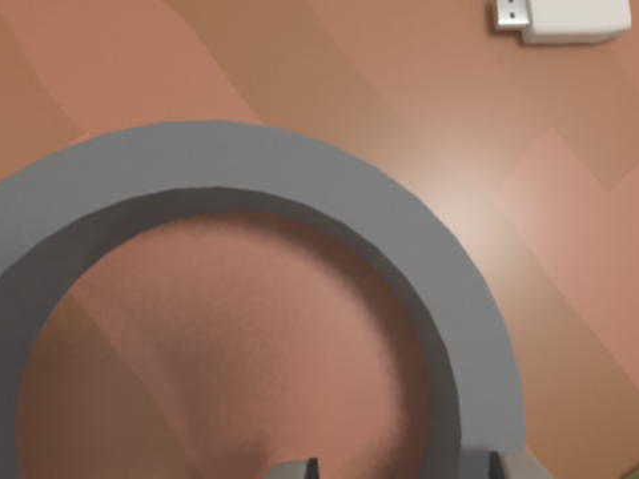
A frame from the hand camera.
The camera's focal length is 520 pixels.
### I want to point straight at the plug. In my camera view, up or down? Answer in a sentence.
Shift up.

### I want to point straight at the roll of tape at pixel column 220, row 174. In my camera view, up or down? Answer in a sentence.
Shift up.

### I want to point straight at the spot at pixel column 179, row 266. In my camera view, up or down? Answer in a sentence.
Shift up.

### I want to point straight at the spot at pixel column 76, row 88. In my camera view, up or down? Answer in a sentence.
Shift up.

### The spot at pixel column 179, row 266 is on the left or the right of the end effector? Tell me briefly.
Left, judging by the image.

### So is the plug left of the fingers, or right of them? Answer in a sentence.
It's right for the plug.

### Which way should I jog the tool to line it up with the roll of tape, left or right? Tell me briefly.
Should be left.

